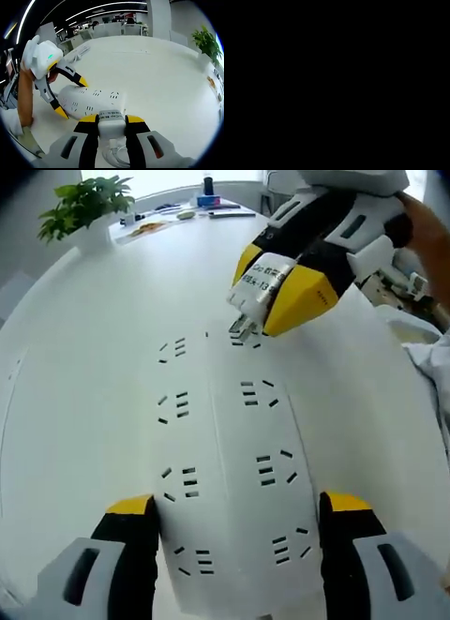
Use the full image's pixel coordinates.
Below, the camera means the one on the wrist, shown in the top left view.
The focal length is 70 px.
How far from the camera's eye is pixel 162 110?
0.477 ft

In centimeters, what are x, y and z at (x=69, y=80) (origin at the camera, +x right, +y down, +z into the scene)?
(-18.6, -1.3, 28.5)

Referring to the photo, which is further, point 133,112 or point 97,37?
point 97,37

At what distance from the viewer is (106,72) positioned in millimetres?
282

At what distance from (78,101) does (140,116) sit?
155 mm

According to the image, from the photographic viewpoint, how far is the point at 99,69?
0.999 ft

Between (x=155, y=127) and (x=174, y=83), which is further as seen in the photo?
(x=174, y=83)

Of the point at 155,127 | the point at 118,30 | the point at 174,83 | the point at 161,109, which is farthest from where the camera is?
the point at 118,30

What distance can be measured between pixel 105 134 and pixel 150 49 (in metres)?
0.49

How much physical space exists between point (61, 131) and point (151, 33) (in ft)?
10.17

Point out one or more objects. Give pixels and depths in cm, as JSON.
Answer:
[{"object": "strip", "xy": [91, 101], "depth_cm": 16.6}, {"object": "white boxy charger", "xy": [111, 122], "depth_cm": 7.7}]

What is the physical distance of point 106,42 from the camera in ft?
1.97

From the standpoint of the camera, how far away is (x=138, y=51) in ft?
1.25

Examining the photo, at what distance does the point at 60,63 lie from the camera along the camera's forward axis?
15.4cm

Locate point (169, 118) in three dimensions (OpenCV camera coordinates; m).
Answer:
(0.144, 0.085, 0.125)

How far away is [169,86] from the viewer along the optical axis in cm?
18.9

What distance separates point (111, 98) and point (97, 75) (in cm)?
13.6

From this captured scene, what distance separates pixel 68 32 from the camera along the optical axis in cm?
309.6
